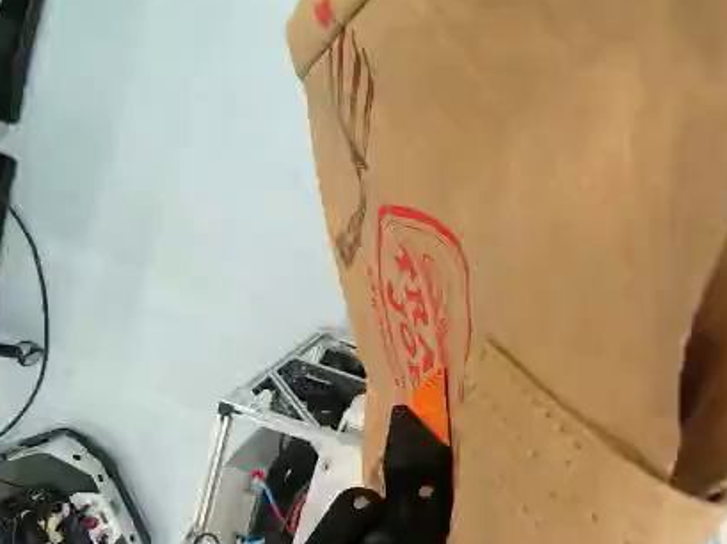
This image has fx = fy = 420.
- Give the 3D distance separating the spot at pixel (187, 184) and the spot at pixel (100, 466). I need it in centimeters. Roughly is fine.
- Around 91cm.
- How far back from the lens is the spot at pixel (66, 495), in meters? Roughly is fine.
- 1.36m or so.
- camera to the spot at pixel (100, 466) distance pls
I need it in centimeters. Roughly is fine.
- The spot at pixel (100, 466) sits about 142cm away.
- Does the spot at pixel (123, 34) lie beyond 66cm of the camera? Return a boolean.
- True
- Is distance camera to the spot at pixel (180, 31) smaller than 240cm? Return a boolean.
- True
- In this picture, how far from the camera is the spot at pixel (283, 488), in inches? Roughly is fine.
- Its depth is about 31in.
